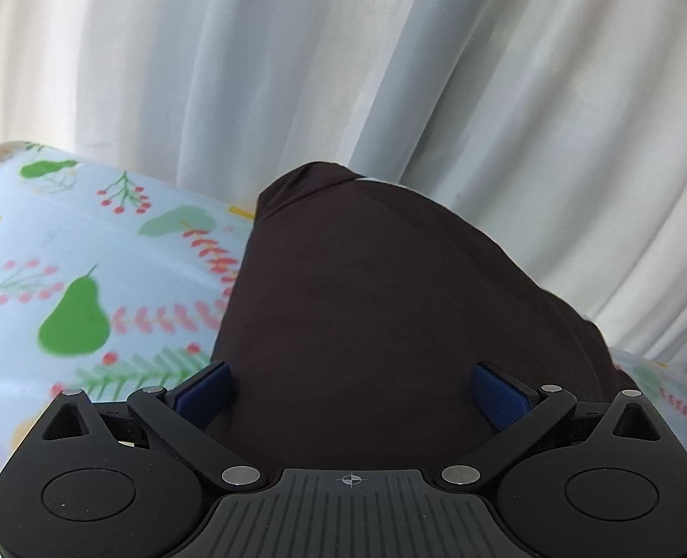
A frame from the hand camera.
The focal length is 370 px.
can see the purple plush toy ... No.
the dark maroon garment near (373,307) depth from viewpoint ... 14.9 centimeters.
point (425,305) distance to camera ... 15.4 centimeters.
